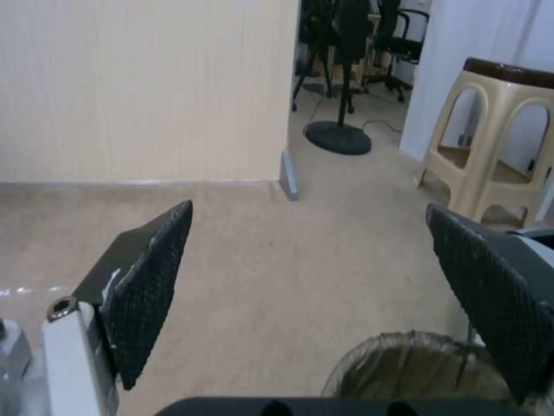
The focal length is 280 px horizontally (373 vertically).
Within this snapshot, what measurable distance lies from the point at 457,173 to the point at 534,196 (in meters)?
0.279

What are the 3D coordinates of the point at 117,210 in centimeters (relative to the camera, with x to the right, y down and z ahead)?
(-50.5, -0.2, 89.3)

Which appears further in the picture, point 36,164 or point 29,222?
point 36,164

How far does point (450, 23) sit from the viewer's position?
4.421ft

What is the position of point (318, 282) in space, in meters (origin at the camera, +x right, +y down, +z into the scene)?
(0.115, 0.148, 0.772)

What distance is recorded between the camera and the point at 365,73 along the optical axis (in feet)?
10.990

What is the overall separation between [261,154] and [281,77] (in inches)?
9.14

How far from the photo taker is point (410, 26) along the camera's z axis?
3.079 meters

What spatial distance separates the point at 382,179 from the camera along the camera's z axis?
1.360 metres

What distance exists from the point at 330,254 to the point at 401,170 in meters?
0.827

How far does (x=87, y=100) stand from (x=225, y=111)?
44.1 cm

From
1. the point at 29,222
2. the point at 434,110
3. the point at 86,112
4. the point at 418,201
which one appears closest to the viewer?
the point at 29,222

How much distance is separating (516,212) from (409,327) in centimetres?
90.6

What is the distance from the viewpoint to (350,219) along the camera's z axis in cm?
104.1

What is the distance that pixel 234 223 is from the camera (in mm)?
925

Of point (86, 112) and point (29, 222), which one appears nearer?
point (29, 222)

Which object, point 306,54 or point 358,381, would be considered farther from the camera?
point 306,54

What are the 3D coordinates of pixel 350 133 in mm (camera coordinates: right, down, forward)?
(449, -348, 1701)

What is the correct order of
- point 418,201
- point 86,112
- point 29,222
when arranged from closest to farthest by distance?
point 29,222 → point 86,112 → point 418,201

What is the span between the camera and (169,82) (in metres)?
0.946

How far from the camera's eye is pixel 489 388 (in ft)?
0.941

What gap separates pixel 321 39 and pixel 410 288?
1820mm

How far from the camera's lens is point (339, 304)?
0.720 meters
